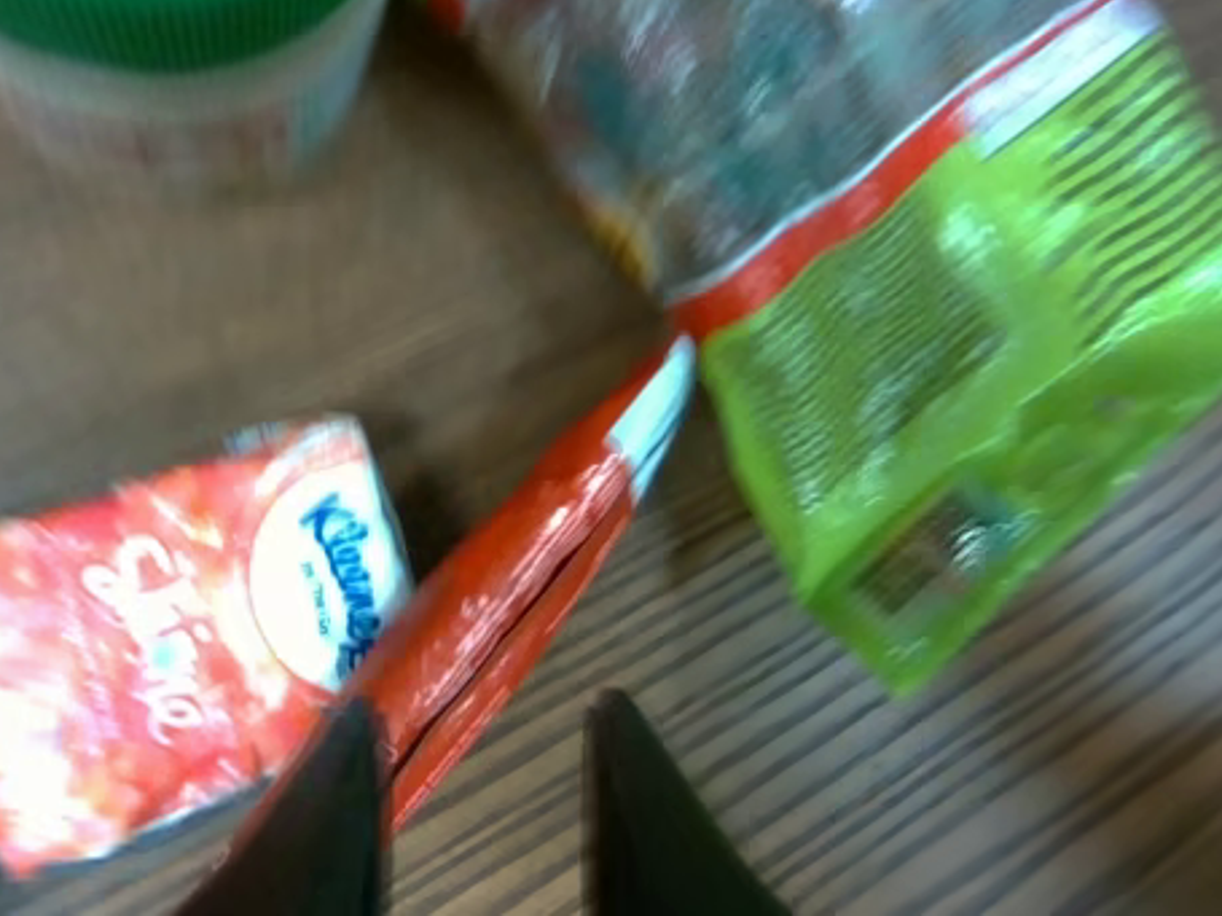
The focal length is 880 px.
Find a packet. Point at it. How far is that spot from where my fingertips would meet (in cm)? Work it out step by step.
Where the fingertips would meet: pixel (485, 742), depth ~ 9.5 cm
Packet: pixel (143, 624), depth ~ 13.4 cm
Forward = object depth - fingertip depth = 13.4 - 9.5 = 3.9 cm
Right of the fingertips ~ -5.3 cm
Down from the fingertips ~ -0.4 cm
Total distance = sqrt(forward**2 + right**2 + down**2) = sqrt(3.9**2 + (-5.3)**2 + (-0.4)**2) = 6.6 cm
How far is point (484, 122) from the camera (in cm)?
17.3
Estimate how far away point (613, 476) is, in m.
0.148
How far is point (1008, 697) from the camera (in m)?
0.210
